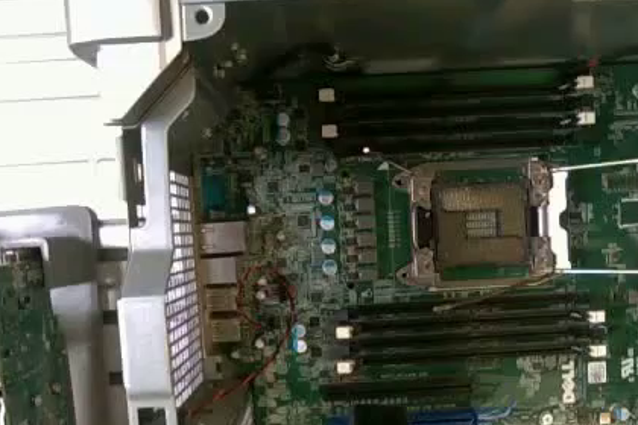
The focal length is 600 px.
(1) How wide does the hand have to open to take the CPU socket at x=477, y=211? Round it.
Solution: 0.08 m
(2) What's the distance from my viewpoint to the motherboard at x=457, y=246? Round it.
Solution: 0.35 m
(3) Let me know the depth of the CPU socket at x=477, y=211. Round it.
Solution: 0.35 m
